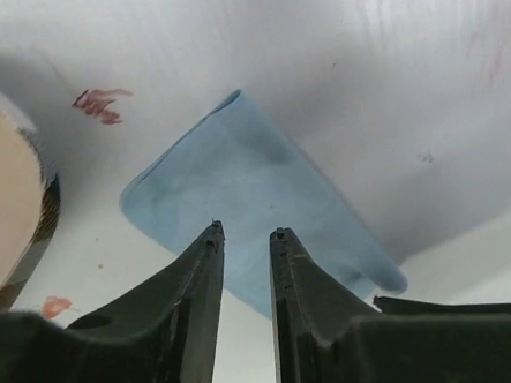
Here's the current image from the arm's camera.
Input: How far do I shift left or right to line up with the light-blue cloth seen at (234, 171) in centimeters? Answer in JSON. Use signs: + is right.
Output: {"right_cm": -0.7}
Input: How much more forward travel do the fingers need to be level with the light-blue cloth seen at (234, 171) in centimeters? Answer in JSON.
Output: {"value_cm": 3.5}
